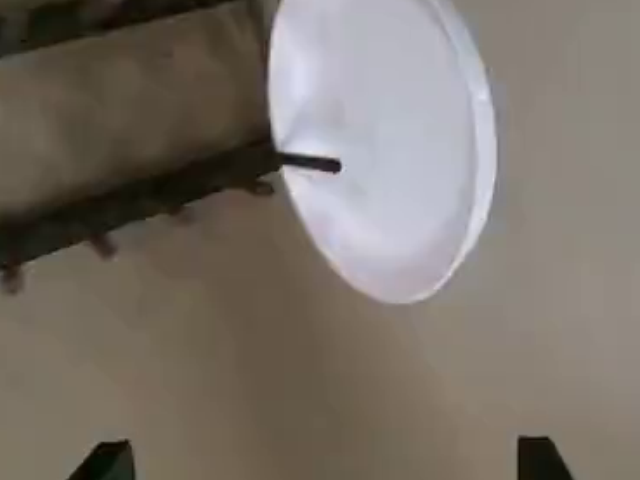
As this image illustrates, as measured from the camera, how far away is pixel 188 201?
42.5cm

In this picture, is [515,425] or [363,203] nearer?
[363,203]

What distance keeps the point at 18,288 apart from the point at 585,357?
0.467 m

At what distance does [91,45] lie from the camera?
0.392 metres

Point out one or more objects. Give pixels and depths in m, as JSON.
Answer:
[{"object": "round white plate", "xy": [382, 118], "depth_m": 0.338}]

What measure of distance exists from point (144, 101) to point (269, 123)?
3.06 inches

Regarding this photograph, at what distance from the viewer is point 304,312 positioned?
1.571 ft

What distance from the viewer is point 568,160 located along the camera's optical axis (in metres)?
0.550

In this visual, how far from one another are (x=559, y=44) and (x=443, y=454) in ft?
1.145

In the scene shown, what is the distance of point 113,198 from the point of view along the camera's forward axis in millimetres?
409

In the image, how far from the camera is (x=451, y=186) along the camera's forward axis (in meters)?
0.305

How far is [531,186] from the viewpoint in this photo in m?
0.540

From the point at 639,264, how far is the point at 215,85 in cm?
42.4

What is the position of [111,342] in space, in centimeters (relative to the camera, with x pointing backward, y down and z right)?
(-43.0, 6.3, -12.8)

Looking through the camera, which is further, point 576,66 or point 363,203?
point 576,66

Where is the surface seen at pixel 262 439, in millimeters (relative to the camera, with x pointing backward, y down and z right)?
(-484, 140, -39)

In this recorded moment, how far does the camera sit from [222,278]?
450 mm

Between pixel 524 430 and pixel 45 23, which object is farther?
pixel 524 430
